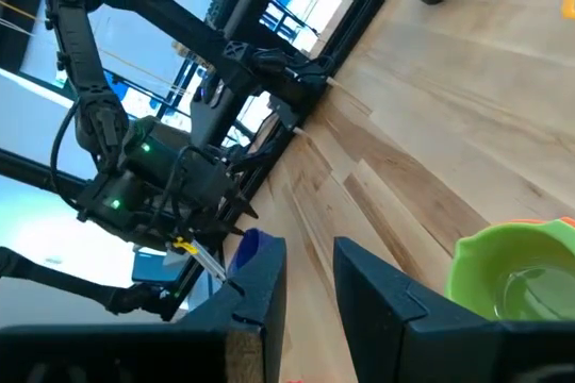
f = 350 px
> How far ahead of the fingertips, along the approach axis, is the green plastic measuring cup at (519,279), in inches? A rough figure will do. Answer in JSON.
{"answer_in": 4}
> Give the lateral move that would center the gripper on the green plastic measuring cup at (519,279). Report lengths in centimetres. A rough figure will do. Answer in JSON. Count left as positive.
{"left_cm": -16}
